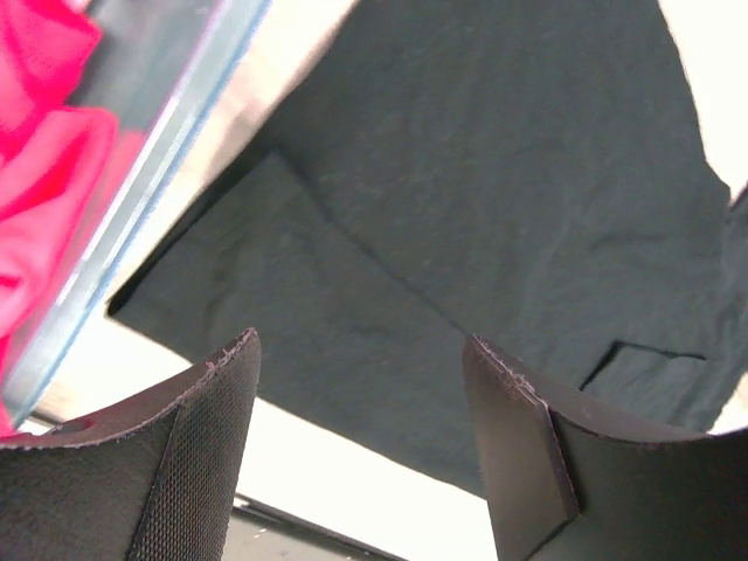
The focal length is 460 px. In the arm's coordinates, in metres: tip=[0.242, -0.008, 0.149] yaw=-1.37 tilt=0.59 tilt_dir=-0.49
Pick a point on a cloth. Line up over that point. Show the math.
Cloth: pixel (503, 154)
Spot straight below the gripper: (271, 221)
Error right in the image ~ 0.158 m
Error up in the image ~ 0.029 m
Image right, in the arm's axes = (cos(yaw), sin(yaw)) = (cos(-1.37), sin(-1.37)) = (0.199, -0.980)
Image up, in the arm's axes = (-sin(yaw), cos(yaw)) = (0.980, 0.199)
Move = error right * image right + error up * image up = 0.158 * (0.199, -0.980) + 0.029 * (0.980, 0.199) = (0.060, -0.149) m
Target = tip + move = (0.242, -0.008) + (0.060, -0.149) = (0.302, -0.157) m
Length of the move = sqrt(0.060**2 + (-0.149)**2) = 0.161 m
Lined up before the move (within 0.02 m)? 0.161 >= 0.02, so no
